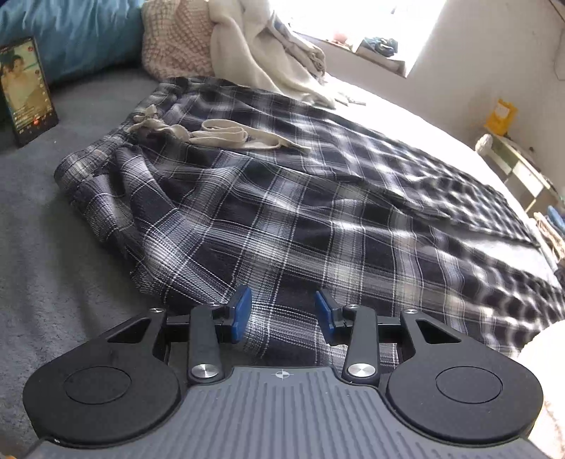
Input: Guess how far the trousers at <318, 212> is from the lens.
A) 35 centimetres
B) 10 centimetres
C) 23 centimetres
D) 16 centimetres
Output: C)
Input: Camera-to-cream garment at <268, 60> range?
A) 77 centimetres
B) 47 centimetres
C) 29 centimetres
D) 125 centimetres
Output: B)
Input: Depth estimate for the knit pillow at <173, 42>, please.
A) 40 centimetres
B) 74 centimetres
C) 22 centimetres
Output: A)
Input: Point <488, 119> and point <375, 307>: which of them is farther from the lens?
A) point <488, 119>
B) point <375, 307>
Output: A)
